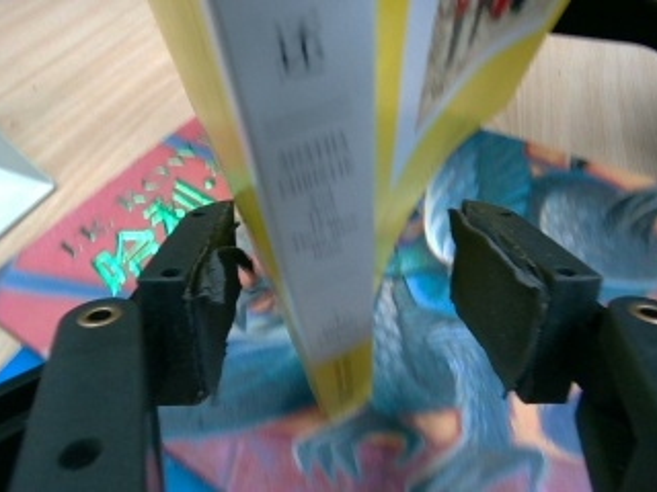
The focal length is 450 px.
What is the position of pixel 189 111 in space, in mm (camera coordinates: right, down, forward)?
(-93, -90, 295)

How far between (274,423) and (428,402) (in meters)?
0.041

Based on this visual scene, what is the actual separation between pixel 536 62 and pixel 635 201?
216mm

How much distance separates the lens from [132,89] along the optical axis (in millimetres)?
314

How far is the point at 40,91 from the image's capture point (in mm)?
313

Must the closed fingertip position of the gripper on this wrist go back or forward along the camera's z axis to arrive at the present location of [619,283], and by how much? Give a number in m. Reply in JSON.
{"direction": "forward", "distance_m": 0.032}

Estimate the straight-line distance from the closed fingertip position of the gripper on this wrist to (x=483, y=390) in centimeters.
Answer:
5.2

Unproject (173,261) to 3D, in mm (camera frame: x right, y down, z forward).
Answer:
(-27, 3, 78)

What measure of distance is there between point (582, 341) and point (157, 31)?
16.12 inches

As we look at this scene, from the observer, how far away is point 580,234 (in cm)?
15.7

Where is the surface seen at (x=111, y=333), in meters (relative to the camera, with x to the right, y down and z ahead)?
(-0.033, 0.013, 0.066)

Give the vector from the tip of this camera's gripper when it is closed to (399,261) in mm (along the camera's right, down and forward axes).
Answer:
(17, 3, 38)

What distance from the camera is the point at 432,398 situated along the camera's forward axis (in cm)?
12.0

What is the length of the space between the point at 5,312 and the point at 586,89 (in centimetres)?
35.9

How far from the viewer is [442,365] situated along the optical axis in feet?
0.413

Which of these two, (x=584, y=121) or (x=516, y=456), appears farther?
(x=584, y=121)

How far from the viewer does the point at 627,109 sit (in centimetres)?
29.9

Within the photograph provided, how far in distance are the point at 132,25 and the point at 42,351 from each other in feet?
1.151

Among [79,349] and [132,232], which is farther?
[132,232]

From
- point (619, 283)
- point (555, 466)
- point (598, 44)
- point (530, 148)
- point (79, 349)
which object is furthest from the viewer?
point (598, 44)

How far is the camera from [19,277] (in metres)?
0.143

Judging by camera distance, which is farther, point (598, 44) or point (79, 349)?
point (598, 44)

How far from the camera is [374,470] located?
108mm

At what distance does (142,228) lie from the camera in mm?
157

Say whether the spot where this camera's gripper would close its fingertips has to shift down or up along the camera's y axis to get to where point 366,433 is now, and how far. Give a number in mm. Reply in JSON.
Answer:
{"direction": "down", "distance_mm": 46}

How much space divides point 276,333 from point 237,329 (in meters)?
0.012

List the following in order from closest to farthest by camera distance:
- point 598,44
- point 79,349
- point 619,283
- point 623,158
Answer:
point 79,349 < point 619,283 < point 623,158 < point 598,44
